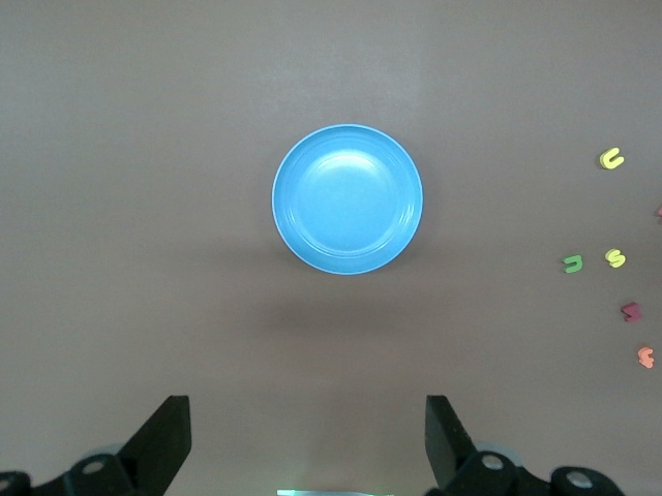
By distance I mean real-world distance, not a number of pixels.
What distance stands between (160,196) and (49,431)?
1.397ft

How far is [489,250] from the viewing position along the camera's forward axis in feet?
1.842

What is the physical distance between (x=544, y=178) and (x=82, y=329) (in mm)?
694

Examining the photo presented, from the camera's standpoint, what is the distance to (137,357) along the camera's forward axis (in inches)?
23.58

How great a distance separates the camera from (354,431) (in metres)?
0.626

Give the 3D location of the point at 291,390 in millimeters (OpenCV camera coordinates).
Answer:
(-66, 210, 610)

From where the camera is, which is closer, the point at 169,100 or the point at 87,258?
the point at 169,100

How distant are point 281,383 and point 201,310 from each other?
0.539 feet

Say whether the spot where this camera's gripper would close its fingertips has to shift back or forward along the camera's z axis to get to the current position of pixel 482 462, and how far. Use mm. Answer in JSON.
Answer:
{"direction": "back", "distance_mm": 60}

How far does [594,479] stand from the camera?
0.093m

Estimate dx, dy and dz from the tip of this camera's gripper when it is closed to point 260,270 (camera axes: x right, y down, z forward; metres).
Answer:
(-0.095, -0.037, 0.404)

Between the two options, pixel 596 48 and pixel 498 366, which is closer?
pixel 596 48

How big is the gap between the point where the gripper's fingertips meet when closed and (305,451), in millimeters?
536

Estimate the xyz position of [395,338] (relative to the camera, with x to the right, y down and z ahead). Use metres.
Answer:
(0.090, 0.127, 0.591)

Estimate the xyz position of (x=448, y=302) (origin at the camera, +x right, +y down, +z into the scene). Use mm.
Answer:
(165, 72, 578)

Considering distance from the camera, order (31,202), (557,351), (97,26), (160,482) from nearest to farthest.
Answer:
(160,482), (97,26), (31,202), (557,351)

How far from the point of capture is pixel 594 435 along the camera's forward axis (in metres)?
0.627

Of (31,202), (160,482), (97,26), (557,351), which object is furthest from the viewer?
(557,351)

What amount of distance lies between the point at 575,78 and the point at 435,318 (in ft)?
1.205

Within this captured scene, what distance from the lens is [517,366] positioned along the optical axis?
0.601 metres

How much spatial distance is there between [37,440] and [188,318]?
33.0 centimetres

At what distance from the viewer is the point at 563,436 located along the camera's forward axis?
628 mm

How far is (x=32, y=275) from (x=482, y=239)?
64.3 centimetres

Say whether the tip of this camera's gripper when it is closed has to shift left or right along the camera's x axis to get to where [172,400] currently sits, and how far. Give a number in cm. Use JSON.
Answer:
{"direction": "left", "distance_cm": 4.9}

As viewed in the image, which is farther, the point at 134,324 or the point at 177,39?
the point at 134,324

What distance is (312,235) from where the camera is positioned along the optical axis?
1.799ft

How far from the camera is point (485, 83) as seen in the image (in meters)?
0.512
